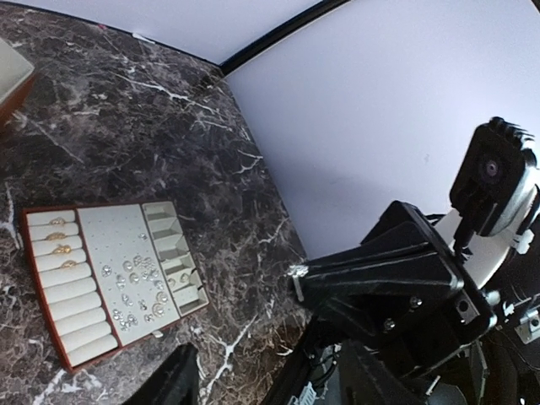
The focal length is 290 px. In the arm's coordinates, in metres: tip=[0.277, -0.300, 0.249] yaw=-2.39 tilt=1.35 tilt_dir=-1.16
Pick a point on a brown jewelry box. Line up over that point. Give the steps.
Brown jewelry box: at (25, 229)
Where the gripper would land: (61, 362)
Gap right in the picture ≈ -0.077 m
Gap up in the picture ≈ 0.096 m
Picture right, in the arm's axes = (cos(yaw), sin(yaw)) = (cos(-2.39), sin(-2.39)) = (-0.731, -0.683)
Picture up, in the arm's axes = (-sin(yaw), cos(yaw)) = (0.683, -0.731)
Move = gap right * picture right + gap up * picture up = -0.077 * (-0.731, -0.683) + 0.096 * (0.683, -0.731) = (0.122, -0.018) m
New position = tip + move = (0.277, -0.300) + (0.122, -0.018) = (0.399, -0.318) m
Length of the move = sqrt(0.122^2 + (-0.018)^2) = 0.123 m
Lined up before the move (within 0.02 m)? 0.123 >= 0.02, so no
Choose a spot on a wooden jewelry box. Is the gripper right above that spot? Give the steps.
Wooden jewelry box: at (116, 278)
Where the gripper would land: (61, 362)
Gap right in the picture ≈ 0.030 m
Gap up in the picture ≈ 0.103 m
Picture right, in the arm's axes = (cos(yaw), sin(yaw)) = (cos(-2.39), sin(-2.39)) = (-0.731, -0.683)
Picture up, in the arm's axes = (-sin(yaw), cos(yaw)) = (0.683, -0.731)
Move = gap right * picture right + gap up * picture up = 0.030 * (-0.731, -0.683) + 0.103 * (0.683, -0.731) = (0.048, -0.096) m
New position = tip + move = (0.277, -0.300) + (0.048, -0.096) = (0.325, -0.396) m
Length of the move = sqrt(0.048^2 + (-0.096)^2) = 0.107 m
Lined up (within 0.02 m)? 0.107 >= 0.02, so no
